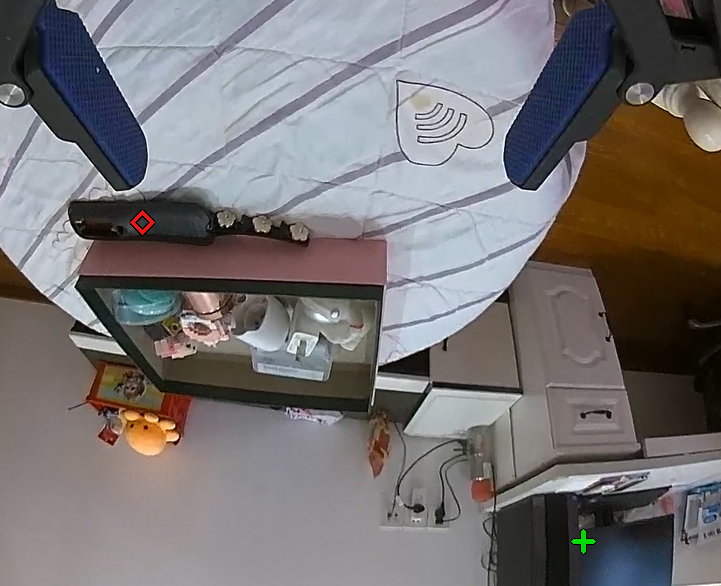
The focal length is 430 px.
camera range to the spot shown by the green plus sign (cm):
117.3
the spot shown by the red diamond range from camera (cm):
32.7
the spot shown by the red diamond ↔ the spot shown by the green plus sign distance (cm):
157.5
